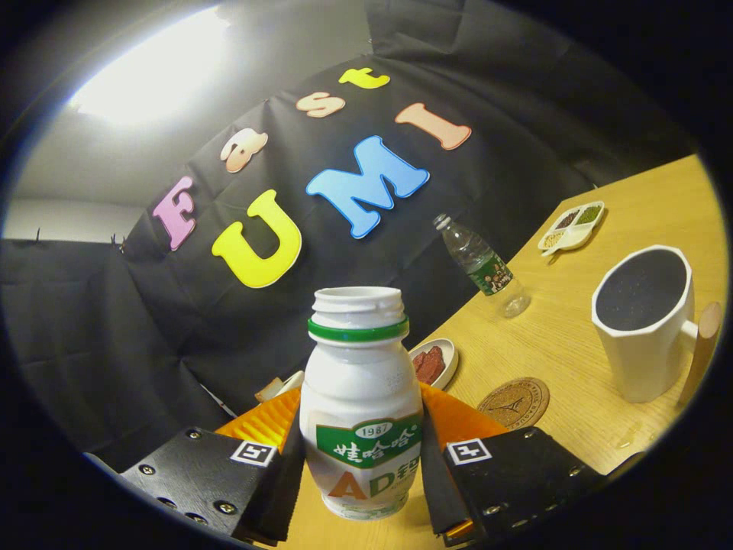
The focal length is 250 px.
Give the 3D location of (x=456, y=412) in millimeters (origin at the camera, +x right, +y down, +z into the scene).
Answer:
(42, 73, 94)

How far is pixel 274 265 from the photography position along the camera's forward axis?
29.44 inches

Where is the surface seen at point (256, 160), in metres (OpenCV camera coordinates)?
(-0.419, -0.511, 0.803)

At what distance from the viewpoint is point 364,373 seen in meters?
0.088

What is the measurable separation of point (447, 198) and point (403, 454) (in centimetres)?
77.3

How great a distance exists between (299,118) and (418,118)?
472 millimetres

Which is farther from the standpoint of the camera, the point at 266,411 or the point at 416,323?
the point at 416,323

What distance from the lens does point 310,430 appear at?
87 millimetres

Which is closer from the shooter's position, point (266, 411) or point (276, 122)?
point (266, 411)

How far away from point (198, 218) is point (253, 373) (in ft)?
2.292

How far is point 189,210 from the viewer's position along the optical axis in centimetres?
81.1

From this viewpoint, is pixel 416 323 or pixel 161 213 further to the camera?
pixel 161 213

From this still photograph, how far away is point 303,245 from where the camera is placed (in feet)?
2.456

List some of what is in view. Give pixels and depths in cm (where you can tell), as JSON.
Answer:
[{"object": "wooden table", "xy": [636, 206]}, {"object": "white juice bottle", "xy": [360, 406], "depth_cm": 8.4}]

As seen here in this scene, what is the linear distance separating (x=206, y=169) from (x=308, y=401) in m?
1.158

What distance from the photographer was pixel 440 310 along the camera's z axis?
684 mm

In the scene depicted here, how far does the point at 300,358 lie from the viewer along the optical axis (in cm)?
71.1

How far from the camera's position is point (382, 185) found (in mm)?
743
